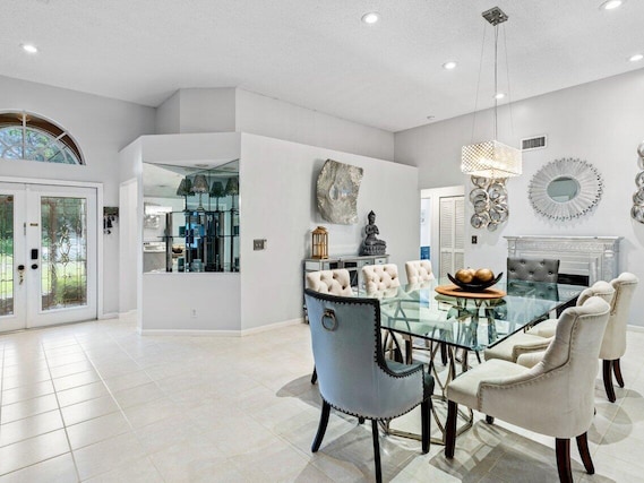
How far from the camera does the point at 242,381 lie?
10.5ft

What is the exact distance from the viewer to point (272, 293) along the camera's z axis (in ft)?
16.1

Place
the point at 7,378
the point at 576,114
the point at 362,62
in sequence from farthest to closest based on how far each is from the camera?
the point at 576,114, the point at 362,62, the point at 7,378

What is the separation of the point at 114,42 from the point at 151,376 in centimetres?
340

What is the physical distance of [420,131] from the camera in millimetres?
7121

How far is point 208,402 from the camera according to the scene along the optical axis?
112 inches

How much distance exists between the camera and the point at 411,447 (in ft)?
7.39

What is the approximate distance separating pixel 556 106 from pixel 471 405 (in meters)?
5.10

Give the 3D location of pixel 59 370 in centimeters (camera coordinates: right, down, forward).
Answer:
(-248, 122, 342)

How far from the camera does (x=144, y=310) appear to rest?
4.58 meters

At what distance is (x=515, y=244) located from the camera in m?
5.73

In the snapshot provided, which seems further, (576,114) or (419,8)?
(576,114)

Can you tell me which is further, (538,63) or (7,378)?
(538,63)

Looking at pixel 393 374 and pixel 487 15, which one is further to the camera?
pixel 487 15

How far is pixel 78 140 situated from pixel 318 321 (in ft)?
16.4

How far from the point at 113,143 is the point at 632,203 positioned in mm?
7112

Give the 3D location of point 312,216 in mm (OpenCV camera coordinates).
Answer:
(-137, -360, 5397)

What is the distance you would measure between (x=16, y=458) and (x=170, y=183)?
330cm

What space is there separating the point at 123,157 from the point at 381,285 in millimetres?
4136

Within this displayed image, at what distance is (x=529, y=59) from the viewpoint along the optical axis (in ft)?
14.5

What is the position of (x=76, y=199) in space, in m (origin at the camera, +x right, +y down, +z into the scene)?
(-3.54, -0.60, 5.22)

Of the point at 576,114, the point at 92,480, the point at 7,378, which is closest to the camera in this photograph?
the point at 92,480

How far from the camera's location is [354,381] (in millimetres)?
1951
